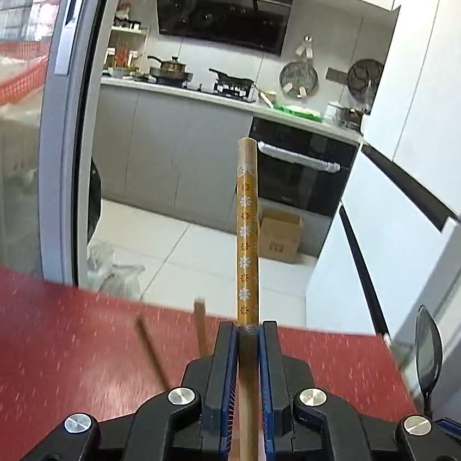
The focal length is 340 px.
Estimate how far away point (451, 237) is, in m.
0.51
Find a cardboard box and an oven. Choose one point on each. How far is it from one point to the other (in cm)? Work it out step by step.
Cardboard box: pixel (279, 228), depth ≈ 182.0 cm
Oven: pixel (304, 168), depth ≈ 183.1 cm
Offset in the image plane ≈ 36.4 cm
Depth offset = 183.1 − 182.0 = 1.1 cm
Straight-line distance = √(offset in the image plane² + depth offset²) = √(36.4² + 1.1²) = 36.4 cm
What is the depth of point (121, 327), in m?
0.47
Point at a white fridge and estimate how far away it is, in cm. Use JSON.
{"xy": [452, 100], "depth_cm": 56.8}
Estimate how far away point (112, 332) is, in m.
0.45
